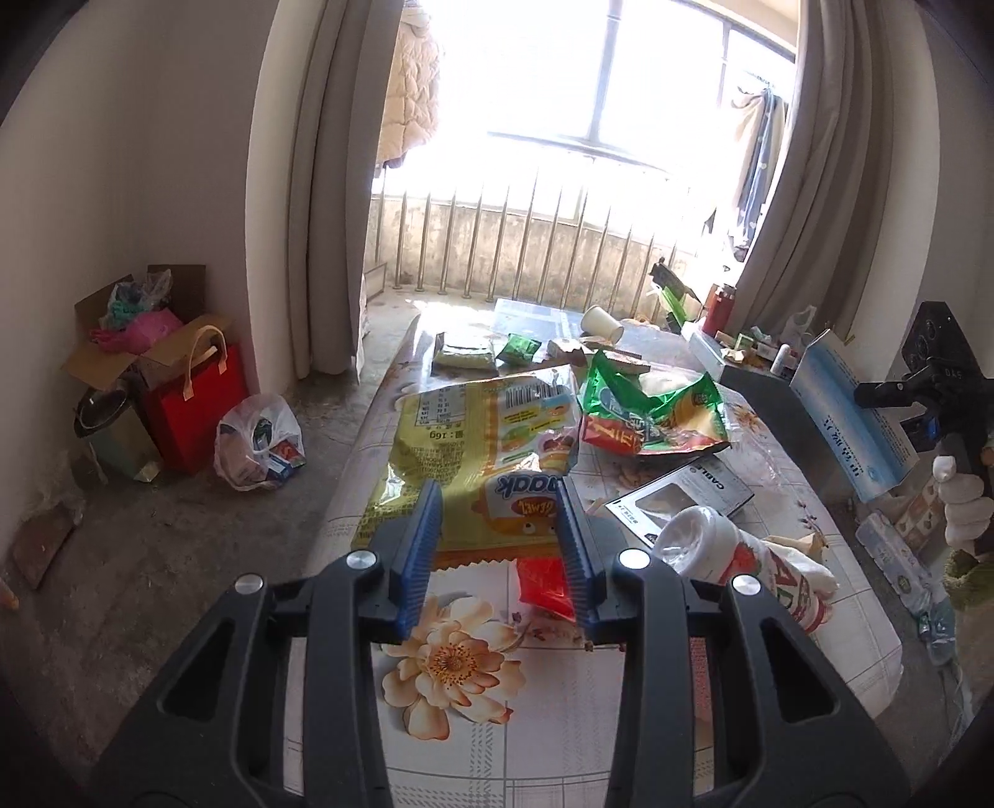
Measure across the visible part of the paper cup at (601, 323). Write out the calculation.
True span ≈ 9.8 cm
Endpoints: (584, 315), (622, 334)
Span in the image = sqrt((622 - 584)^2 + (334 - 315)^2) = 42 px
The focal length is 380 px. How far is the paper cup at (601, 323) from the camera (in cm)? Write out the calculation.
Distance from the camera = focal length * true span / span in the image = 380 * 9.8 / 42 = 88.7 cm
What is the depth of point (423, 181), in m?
1.938
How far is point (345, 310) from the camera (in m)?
1.197
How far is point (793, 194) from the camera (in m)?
0.902
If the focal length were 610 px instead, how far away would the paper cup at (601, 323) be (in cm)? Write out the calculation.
Distance from the camera = focal length * true span / span in the image = 610 * 9.8 / 42 = 142.3 cm
